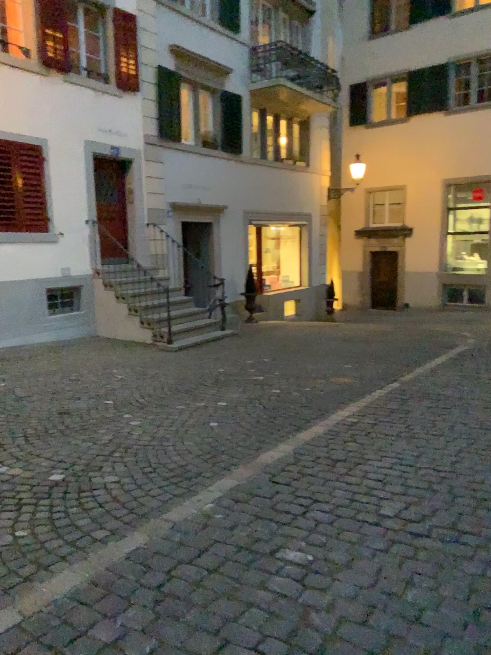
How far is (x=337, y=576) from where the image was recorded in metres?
2.44

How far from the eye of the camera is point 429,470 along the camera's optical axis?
3.68 meters

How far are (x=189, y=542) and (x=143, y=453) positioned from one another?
1.44m

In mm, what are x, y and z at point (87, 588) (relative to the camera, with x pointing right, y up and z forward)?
(-692, -1178, 2369)

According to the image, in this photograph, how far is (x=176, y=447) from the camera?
4.25 metres

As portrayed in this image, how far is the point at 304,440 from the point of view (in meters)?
4.43

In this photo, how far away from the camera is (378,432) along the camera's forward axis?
4566 millimetres

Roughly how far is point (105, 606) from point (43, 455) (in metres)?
1.97

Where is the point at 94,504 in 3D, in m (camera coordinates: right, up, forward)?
(-0.89, -1.09, 3.20)

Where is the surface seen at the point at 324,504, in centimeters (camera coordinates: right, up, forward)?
(48, -109, 321)

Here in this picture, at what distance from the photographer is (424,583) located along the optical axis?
7.80 feet

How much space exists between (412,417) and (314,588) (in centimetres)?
292

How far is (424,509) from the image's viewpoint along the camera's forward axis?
10.2ft

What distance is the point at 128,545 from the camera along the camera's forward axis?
2.73m

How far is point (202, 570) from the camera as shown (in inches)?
98.3
